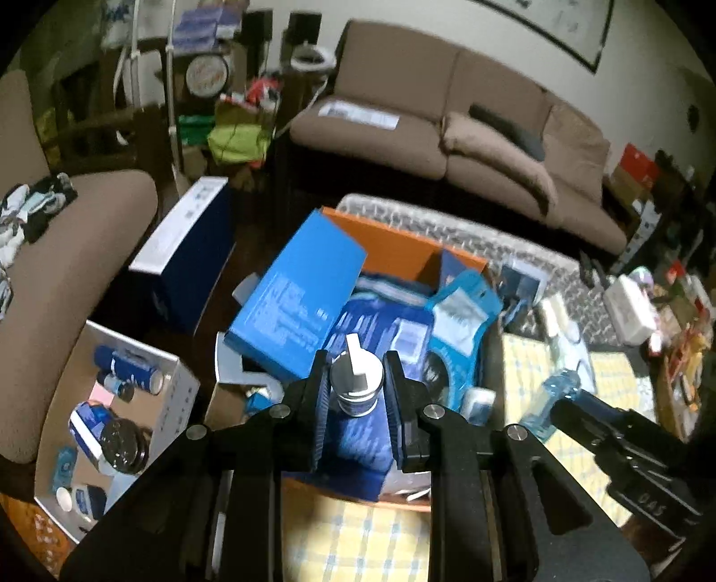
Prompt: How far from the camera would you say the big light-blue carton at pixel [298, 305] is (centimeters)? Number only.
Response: 21.7

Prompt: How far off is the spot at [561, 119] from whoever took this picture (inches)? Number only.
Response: 42.0

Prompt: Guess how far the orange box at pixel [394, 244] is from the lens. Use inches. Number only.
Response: 13.8

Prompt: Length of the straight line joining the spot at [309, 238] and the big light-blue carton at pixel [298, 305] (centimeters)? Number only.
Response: 7.2

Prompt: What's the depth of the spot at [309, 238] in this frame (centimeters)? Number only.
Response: 25.6

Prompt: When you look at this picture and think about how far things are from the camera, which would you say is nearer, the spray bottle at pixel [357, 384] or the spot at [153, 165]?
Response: spray bottle at pixel [357, 384]

